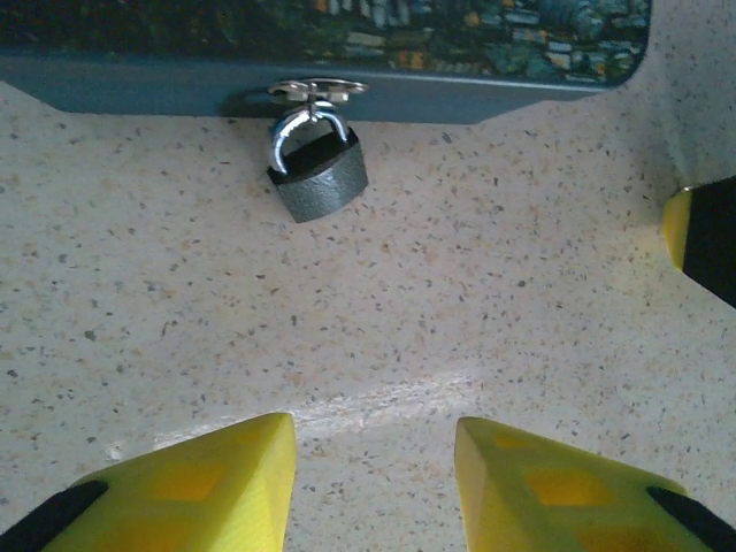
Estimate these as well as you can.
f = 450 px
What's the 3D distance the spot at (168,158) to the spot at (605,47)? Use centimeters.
14.0cm
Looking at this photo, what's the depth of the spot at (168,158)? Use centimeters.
15.8cm
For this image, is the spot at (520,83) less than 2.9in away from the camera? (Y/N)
N
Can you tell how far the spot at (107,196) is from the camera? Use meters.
0.155m
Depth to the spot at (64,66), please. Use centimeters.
8.8cm
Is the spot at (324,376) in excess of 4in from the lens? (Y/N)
Y
